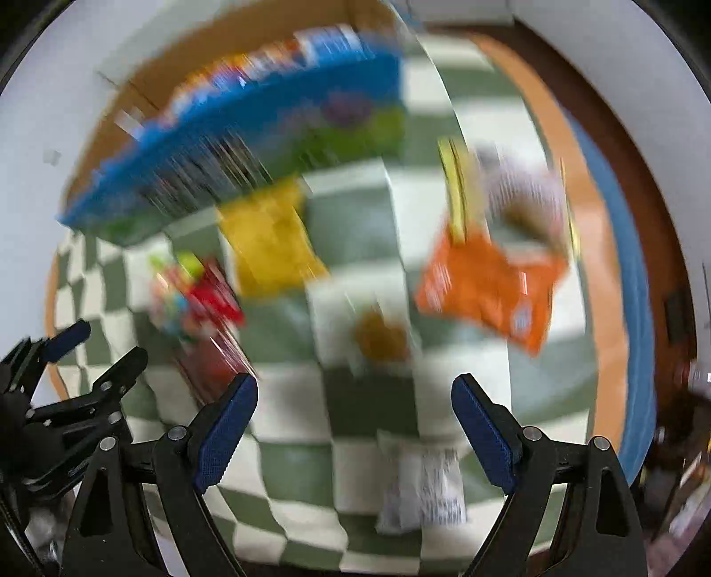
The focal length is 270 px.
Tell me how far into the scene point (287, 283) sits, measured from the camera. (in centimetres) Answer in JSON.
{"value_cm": 21.5}

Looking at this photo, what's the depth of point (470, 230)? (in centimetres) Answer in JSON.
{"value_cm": 18.8}

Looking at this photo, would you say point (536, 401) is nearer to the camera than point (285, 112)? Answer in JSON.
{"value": false}

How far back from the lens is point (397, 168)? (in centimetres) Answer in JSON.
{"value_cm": 20.6}

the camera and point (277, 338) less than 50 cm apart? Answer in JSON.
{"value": true}

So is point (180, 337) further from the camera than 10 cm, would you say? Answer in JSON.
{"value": true}

